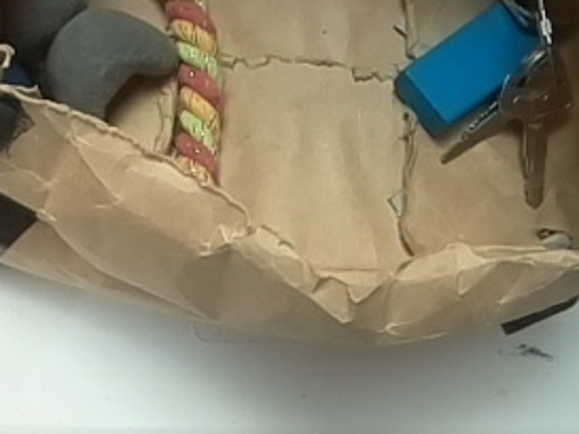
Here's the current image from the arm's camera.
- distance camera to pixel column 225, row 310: 18.9 centimetres
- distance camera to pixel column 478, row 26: 31.6 centimetres
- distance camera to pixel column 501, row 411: 29.7 centimetres
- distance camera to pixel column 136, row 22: 27.5 centimetres
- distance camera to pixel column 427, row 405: 29.2 centimetres
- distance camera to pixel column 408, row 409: 29.0 centimetres
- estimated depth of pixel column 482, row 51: 31.3 centimetres
